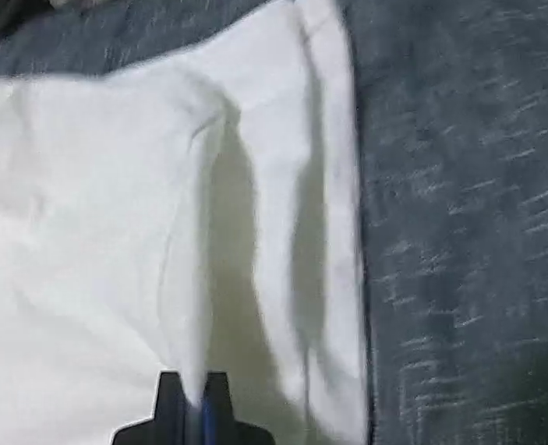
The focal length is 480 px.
Need the closer of the spot at (316, 60) and the spot at (302, 184) to the camera.
[A] the spot at (302, 184)
[B] the spot at (316, 60)
Answer: [A] the spot at (302, 184)
Looking at this photo, would you say the spot at (412, 283) is nearer to the camera than the spot at (451, 5)?
[A] Yes
[B] No
Answer: [A] Yes
How far is the spot at (64, 358) from me, looking through this camera?
[A] 15.8 cm
[B] 10.3 cm
Answer: [A] 15.8 cm
what depth is the spot at (437, 216) at
[A] 14.4 cm
[B] 31.0 cm
[C] 6.6 cm
Answer: [A] 14.4 cm
Please tell me the depth of the spot at (501, 279) as seen from the camera.
[A] 12.7 cm
[B] 50.4 cm
[C] 31.8 cm
[D] 20.1 cm
Answer: [A] 12.7 cm
What is the Euclidean distance between the spot at (501, 279) and the spot at (451, 5)?
[A] 2.5 cm
[B] 26.7 cm
[C] 5.6 cm
[D] 12.2 cm
Answer: [D] 12.2 cm
